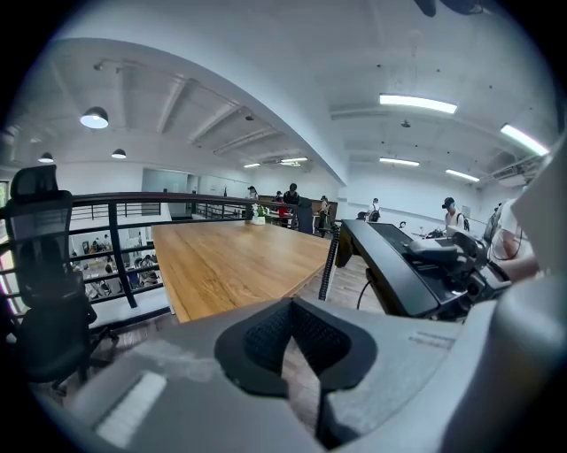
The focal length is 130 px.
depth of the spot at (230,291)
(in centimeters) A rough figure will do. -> Along the camera's viewing axis, the spot at (230,291) is 29 cm out.
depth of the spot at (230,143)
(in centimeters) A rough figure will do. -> Along the camera's viewing axis, the spot at (230,143) is 447 cm out.
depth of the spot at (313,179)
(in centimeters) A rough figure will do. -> Along the camera's viewing axis, the spot at (313,179) is 527 cm out.
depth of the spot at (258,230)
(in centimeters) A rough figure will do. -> Along the camera's viewing axis, the spot at (258,230) is 96 cm out.
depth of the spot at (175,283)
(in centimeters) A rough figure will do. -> Along the camera's viewing axis, the spot at (175,283) is 27 cm out.
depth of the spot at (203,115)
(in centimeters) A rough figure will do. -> Along the camera's viewing axis, the spot at (203,115) is 291 cm out.
